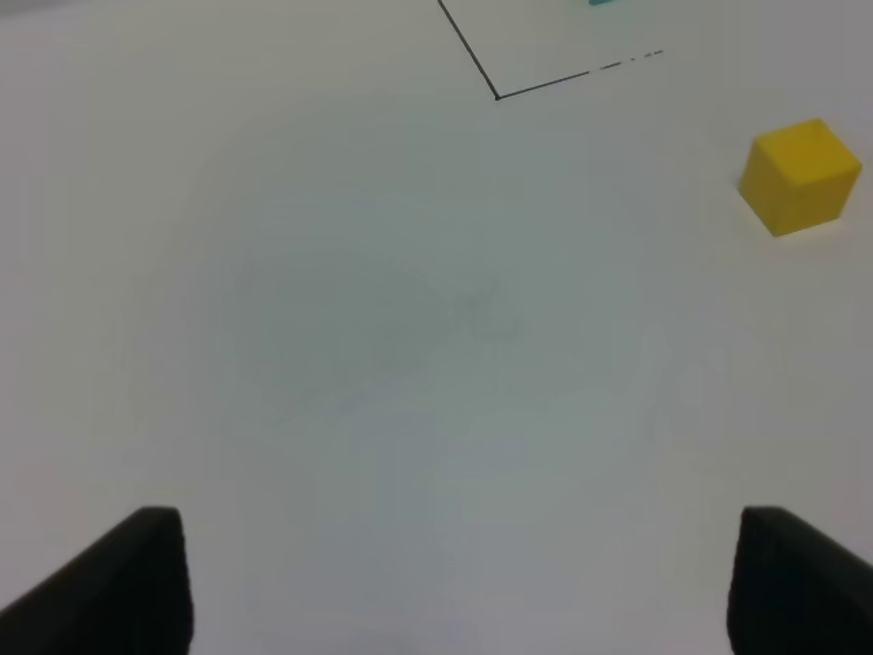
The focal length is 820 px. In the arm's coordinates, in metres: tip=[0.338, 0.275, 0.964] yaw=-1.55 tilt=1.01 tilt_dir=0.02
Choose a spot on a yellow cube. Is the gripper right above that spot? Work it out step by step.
Yellow cube: at (801, 176)
Spot straight below the gripper: below the picture
Error right in the picture ≈ 0.176 m
Error up in the picture ≈ 0.253 m
Picture right, in the arm's axes = (cos(yaw), sin(yaw)) = (cos(-1.55), sin(-1.55)) = (0.021, -1.000)
Picture up, in the arm's axes = (-sin(yaw), cos(yaw)) = (1.000, 0.021)
Move = error right * picture right + error up * picture up = 0.176 * (0.021, -1.000) + 0.253 * (1.000, 0.021) = (0.257, -0.171) m
New position = tip + move = (0.338, 0.275) + (0.257, -0.171) = (0.595, 0.104) m
Length of the move = sqrt(0.257^2 + (-0.171)^2) = 0.309 m
Lined up (within 0.02 m)? 0.309 >= 0.02, so no
